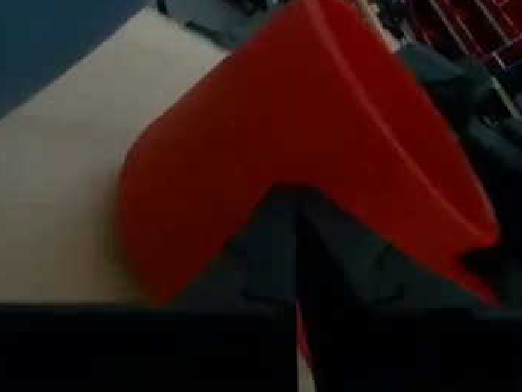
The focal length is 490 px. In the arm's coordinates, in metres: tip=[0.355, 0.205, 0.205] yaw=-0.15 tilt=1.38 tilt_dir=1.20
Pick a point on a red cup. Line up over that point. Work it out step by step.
Red cup: pixel (310, 113)
Going straight down, the gripper lands at: (101, 320)
Offset right in the image ≈ -0.009 m (as if seen from straight overhead; perspective puts the point's pixel right of the landing spot)
Offset up in the image ≈ 0.017 m
Image right, in the arm's axes = (cos(yaw), sin(yaw)) = (cos(-0.15), sin(-0.15)) = (0.989, -0.149)
Image up, in the arm's axes = (-sin(yaw), cos(yaw)) = (0.149, 0.989)
Move = offset right * image right + offset up * image up = -0.009 * (0.989, -0.149) + 0.017 * (0.149, 0.989) = (-0.006, 0.018) m
Target = tip + move = (0.355, 0.205) + (-0.006, 0.018) = (0.349, 0.223) m
Length of the move = sqrt((-0.006)^2 + 0.018^2) = 0.019 m
Already lined up (within 0.02 m)? 0.019 < 0.02, so yes
